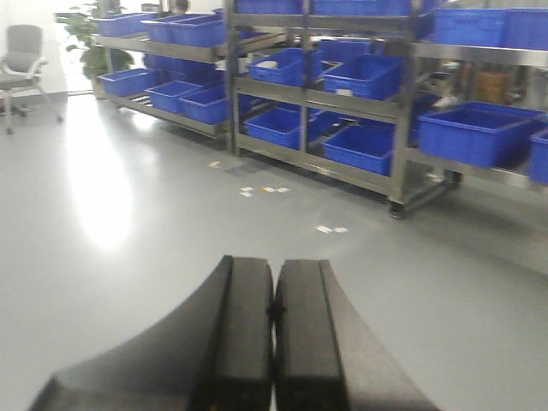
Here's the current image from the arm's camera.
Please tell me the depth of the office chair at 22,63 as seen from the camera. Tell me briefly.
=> 3.84 metres, roughly.
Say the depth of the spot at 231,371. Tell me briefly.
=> I'd say 0.07 metres.
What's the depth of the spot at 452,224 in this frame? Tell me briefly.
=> About 2.09 metres.
